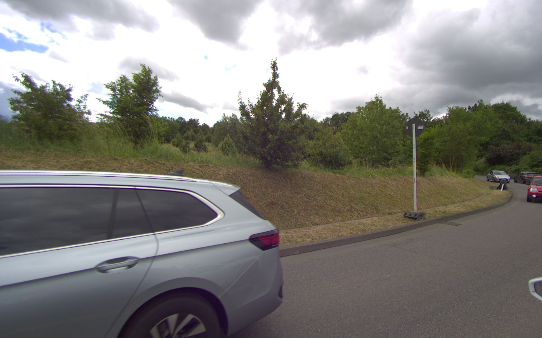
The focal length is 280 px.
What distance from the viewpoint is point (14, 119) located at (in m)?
7.15

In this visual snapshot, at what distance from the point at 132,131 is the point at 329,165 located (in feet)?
26.7

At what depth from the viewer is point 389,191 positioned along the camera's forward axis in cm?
1161

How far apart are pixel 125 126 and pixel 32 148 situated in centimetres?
337

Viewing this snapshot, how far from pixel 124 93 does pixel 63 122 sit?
250 centimetres

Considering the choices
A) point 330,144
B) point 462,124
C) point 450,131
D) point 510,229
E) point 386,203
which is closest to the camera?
point 510,229

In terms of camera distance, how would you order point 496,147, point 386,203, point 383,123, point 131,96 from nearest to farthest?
point 131,96 < point 386,203 < point 383,123 < point 496,147

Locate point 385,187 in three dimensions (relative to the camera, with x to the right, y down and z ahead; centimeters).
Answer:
(484, 69, 1196)

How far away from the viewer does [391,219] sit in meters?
8.23

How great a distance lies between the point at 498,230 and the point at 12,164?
38.6 ft

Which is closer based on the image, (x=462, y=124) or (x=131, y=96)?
(x=131, y=96)

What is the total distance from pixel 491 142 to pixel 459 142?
1508 inches

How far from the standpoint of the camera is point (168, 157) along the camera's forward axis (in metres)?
8.03

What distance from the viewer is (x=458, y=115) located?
32.1 metres

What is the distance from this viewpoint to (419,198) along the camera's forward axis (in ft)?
40.3

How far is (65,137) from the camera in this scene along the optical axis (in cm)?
780

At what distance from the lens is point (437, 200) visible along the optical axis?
42.1 ft

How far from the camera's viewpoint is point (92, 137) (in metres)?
7.43

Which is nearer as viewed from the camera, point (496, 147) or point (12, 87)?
point (12, 87)

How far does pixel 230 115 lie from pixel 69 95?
67.4 metres

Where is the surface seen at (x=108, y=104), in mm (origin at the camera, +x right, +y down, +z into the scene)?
(-5723, -2223, 9645)

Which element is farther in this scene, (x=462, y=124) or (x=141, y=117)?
(x=462, y=124)

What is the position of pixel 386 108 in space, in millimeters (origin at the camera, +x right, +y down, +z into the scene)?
(6729, -3576, 16528)
